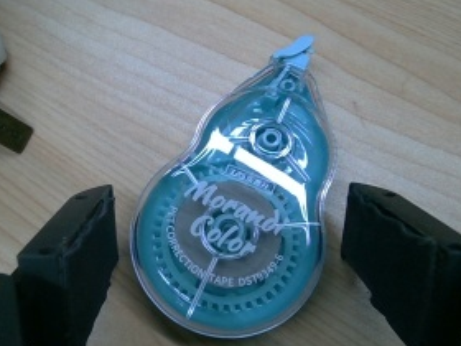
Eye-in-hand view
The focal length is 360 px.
Prompt: Tell me if the translucent light-blue plastic correction-tape dispenser is wider than 30 millimetres. Yes or no?
Response: Yes

Prompt: Let me know the depth of the translucent light-blue plastic correction-tape dispenser.
Response: About 90 millimetres

Prompt: Report the longest visible dimension of the translucent light-blue plastic correction-tape dispenser.
Response: About 71 millimetres

